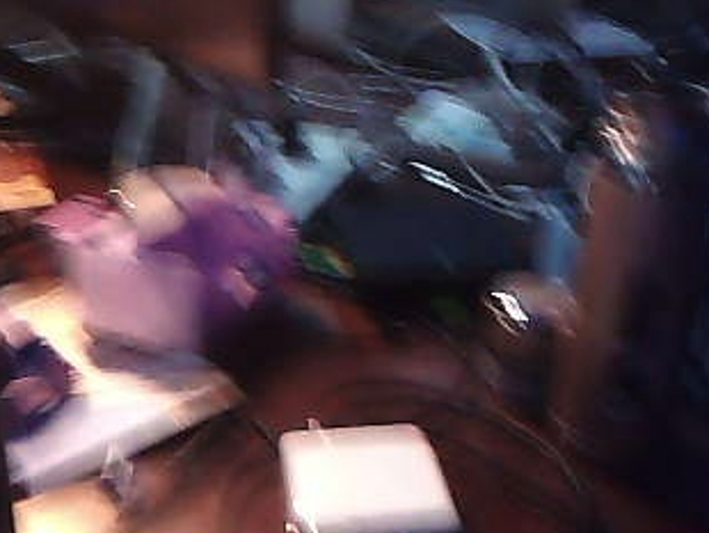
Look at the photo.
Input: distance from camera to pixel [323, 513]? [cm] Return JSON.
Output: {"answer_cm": 51.2}
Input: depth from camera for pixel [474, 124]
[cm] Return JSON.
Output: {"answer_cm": 107.1}
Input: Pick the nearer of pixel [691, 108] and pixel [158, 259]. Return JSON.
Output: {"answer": "pixel [691, 108]"}
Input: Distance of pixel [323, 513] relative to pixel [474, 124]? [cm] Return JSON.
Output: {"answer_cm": 63.5}
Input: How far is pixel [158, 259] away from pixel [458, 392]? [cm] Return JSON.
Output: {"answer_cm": 20.7}
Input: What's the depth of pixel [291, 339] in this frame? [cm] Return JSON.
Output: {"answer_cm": 72.1}
